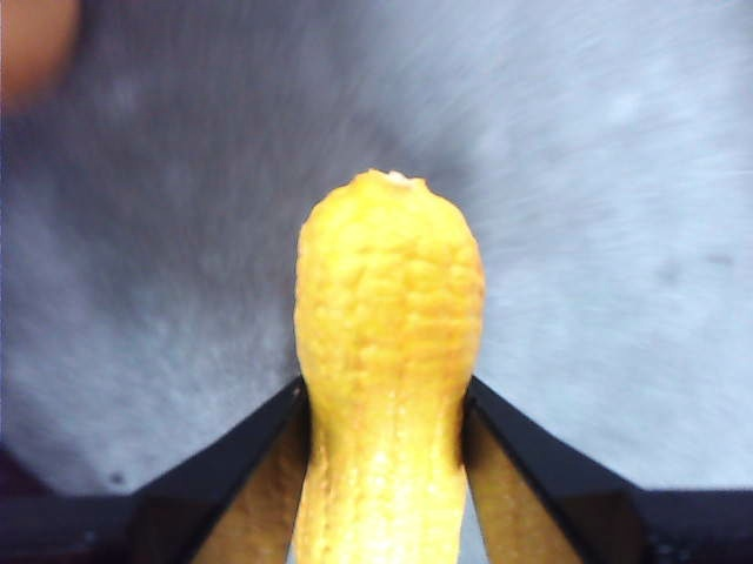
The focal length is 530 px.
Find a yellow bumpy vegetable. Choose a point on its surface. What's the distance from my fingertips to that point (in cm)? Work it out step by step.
Where the fingertips would meet: at (385, 390), depth ≈ 13.3 cm
Yellow bumpy vegetable: at (391, 282), depth ≈ 11.1 cm
Forward = object depth - fingertip depth = 11.1 - 13.3 = -2.2 cm
Right of the fingertips ≈ 0.1 cm
Down from the fingertips ≈ -2.7 cm
Total distance = √(forward² + right² + down²) = √((-2.2)² + 0.1² + (-2.7)²) = 3.5 cm
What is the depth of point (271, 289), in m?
0.161
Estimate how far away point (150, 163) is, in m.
0.151
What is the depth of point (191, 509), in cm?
8.3
